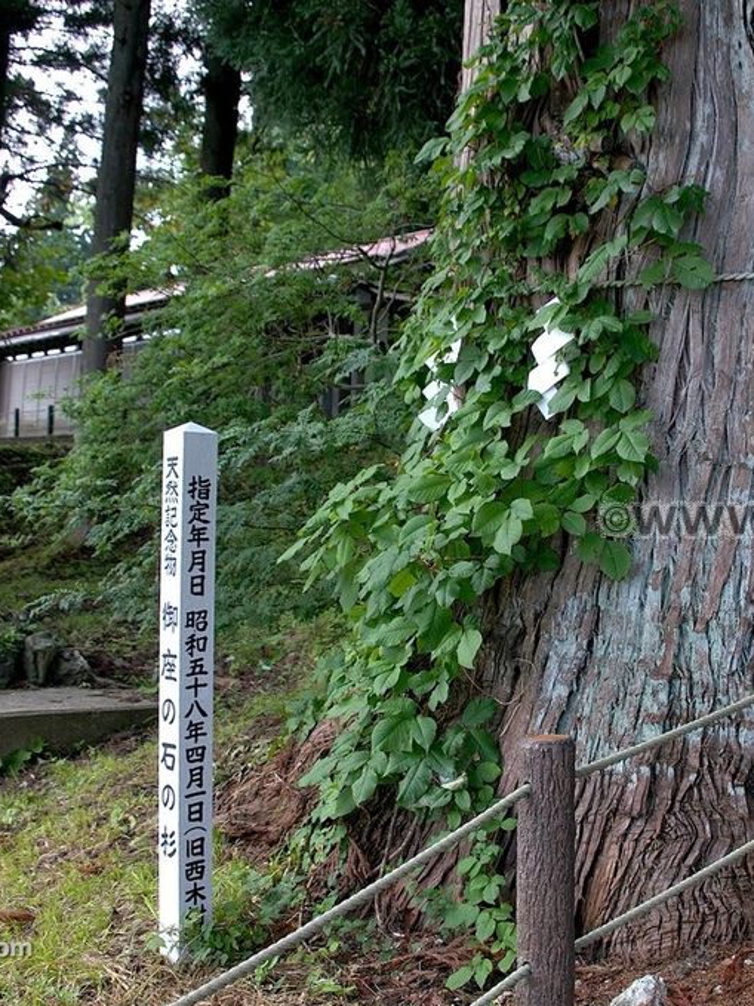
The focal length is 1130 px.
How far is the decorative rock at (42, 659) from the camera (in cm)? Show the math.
Opposite edges: (43, 632), (34, 686)
Actual span ≈ 37.6 cm
Span in pixels = √((43 − 34)² + (686 − 632)²) = 55 px
Depth = focal length × actual span / span in pixels = 1130 × 37.6 / 55 = 772.5 cm
